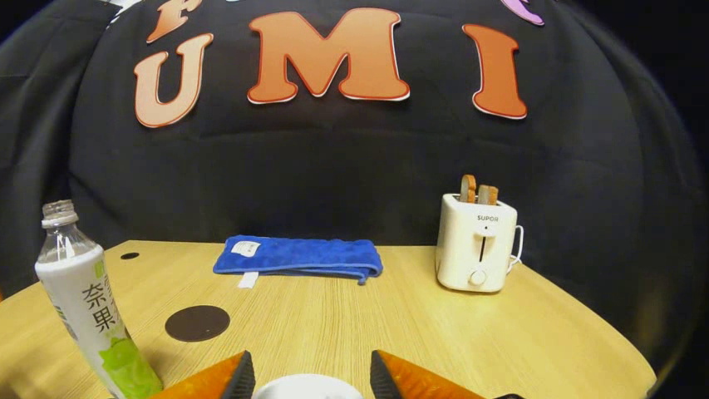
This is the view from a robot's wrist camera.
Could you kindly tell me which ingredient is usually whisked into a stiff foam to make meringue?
Egg whites

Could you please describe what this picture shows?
A bottle, a folded blue towel and a white toaster holding bread sit on a light brown table, in front of a black backdrop with large orange letters.

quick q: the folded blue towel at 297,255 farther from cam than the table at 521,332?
Yes

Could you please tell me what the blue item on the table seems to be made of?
Soft fabric

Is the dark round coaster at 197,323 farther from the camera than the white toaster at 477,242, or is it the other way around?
white toaster

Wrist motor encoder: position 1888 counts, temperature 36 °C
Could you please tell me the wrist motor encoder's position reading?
The wrist motor encoder's position reads 1888 counts.

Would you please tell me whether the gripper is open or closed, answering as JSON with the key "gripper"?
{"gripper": "open"}

